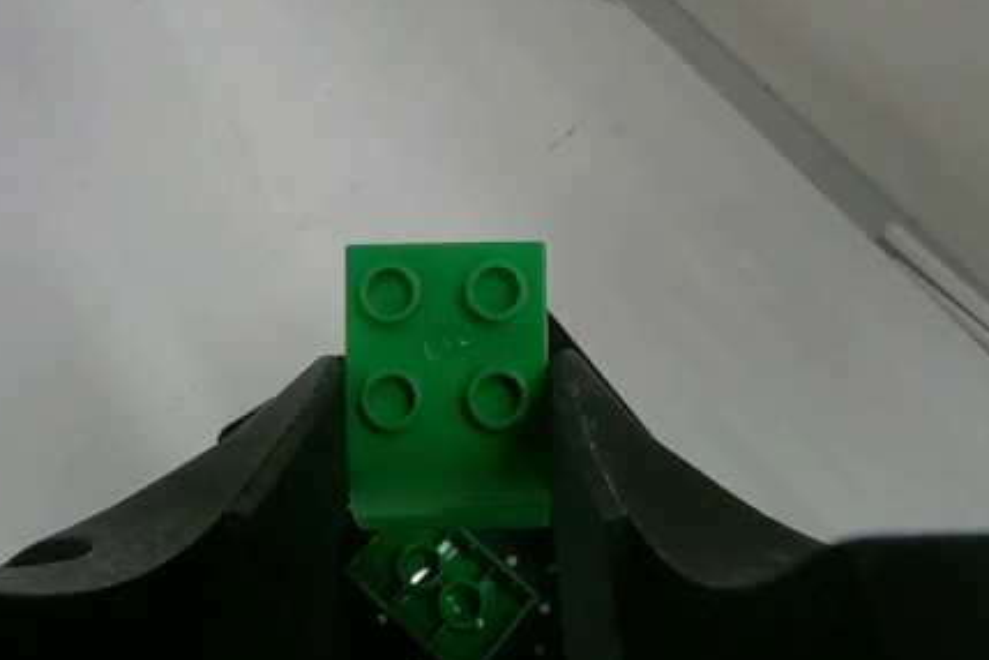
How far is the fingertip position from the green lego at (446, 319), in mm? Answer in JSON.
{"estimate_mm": 12}
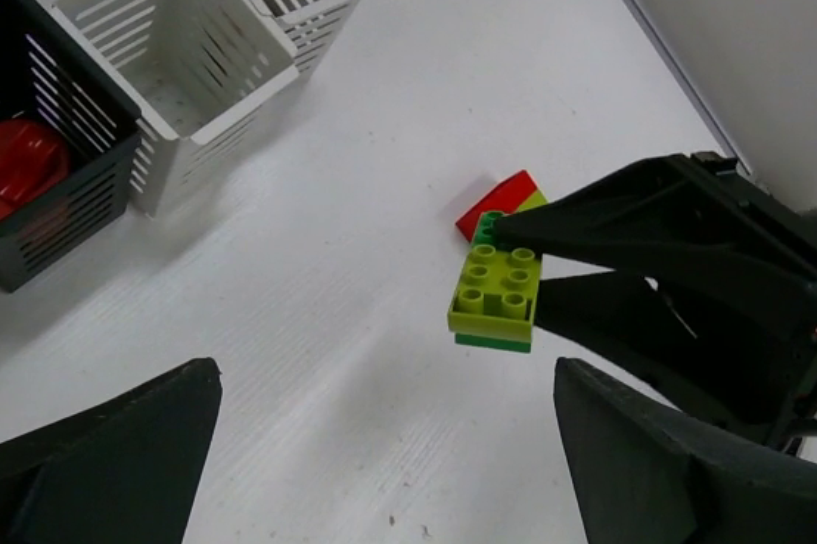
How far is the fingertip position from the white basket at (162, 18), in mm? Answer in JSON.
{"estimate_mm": 273}
